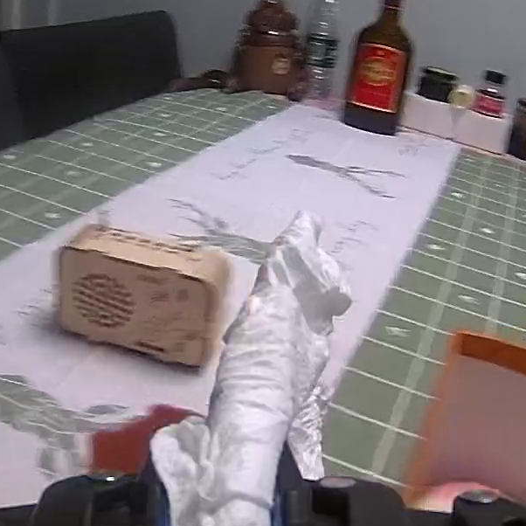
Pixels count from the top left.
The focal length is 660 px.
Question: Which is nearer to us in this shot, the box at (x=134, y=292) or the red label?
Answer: the box

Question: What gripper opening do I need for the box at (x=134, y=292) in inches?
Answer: ~3.0 inches

